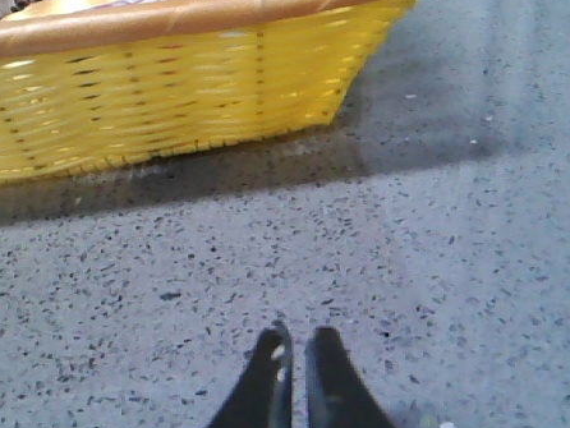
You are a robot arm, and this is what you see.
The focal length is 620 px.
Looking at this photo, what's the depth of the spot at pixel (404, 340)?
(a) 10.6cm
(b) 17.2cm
(b) 17.2cm

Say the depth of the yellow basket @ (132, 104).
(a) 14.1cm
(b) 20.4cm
(b) 20.4cm

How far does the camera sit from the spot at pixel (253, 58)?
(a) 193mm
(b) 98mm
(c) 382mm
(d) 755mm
(a) 193mm

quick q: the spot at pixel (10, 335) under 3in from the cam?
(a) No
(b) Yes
(a) No

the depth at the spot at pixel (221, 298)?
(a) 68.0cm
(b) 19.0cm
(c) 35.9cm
(b) 19.0cm

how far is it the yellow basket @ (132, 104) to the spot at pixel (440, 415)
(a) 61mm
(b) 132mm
(b) 132mm

